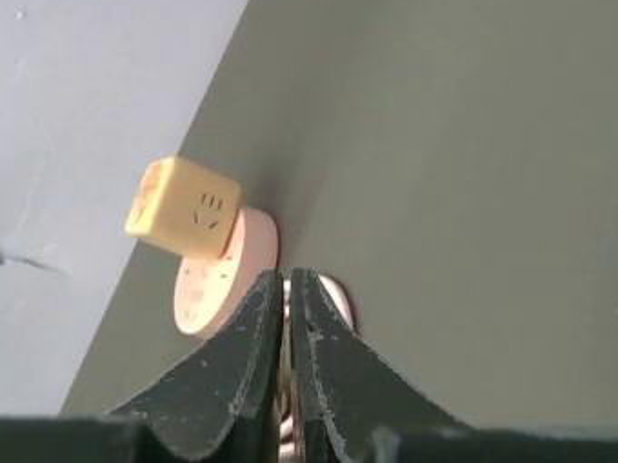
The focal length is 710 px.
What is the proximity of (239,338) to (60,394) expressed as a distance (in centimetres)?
83.8

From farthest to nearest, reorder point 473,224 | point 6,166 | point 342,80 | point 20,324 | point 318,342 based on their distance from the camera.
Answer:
point 20,324 > point 6,166 > point 342,80 > point 473,224 > point 318,342

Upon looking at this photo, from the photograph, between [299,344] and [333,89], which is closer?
[299,344]

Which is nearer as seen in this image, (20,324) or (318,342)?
(318,342)

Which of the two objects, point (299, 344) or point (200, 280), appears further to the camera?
point (200, 280)

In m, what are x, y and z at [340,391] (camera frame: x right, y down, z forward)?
(0.004, 0.019, 0.086)

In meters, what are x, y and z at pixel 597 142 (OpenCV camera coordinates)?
(0.121, -0.037, 0.296)

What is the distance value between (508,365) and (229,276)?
0.228 metres

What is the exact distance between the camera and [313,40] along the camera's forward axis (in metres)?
0.569

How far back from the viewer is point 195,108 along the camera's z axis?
820mm

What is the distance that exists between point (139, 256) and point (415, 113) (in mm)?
425

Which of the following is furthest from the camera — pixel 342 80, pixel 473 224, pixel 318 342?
pixel 342 80

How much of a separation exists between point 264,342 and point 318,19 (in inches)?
20.18

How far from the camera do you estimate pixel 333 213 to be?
454 millimetres

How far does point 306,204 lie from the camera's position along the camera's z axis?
1.602 ft

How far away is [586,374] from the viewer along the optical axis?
0.873ft

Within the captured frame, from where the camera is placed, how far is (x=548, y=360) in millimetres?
282

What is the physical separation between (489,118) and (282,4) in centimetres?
35.7

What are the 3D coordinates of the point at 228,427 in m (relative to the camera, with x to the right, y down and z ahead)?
(-0.008, 0.019, 0.072)

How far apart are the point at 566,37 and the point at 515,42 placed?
0.033 metres

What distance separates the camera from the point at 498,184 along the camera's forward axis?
0.337 meters

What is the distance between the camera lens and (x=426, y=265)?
1.187 ft

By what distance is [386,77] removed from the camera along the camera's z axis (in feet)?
1.498
